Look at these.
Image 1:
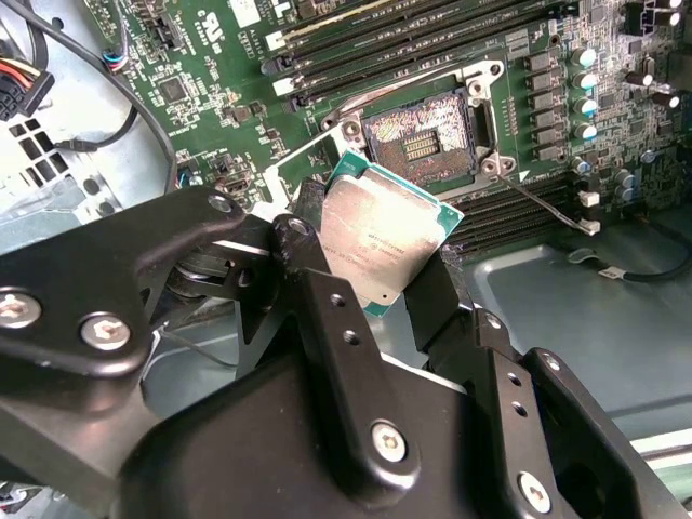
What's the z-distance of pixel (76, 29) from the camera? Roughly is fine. About 22 cm.
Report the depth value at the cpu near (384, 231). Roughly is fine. About 14 cm.
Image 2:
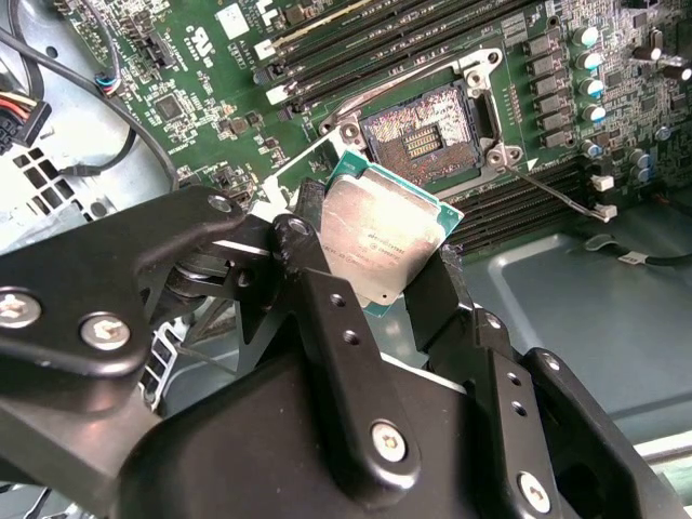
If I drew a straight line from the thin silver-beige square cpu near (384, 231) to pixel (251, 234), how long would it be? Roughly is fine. About 5 cm.
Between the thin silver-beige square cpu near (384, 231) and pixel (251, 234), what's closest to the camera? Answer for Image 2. Pixel (251, 234).
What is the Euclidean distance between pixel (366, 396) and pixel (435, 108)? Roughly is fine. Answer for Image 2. About 20 cm.
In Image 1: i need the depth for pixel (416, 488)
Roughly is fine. About 7 cm.
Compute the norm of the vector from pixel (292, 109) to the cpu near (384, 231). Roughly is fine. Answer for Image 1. About 11 cm.
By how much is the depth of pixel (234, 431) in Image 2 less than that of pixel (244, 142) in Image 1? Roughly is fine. 18 cm.
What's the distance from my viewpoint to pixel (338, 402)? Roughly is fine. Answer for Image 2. About 7 cm.
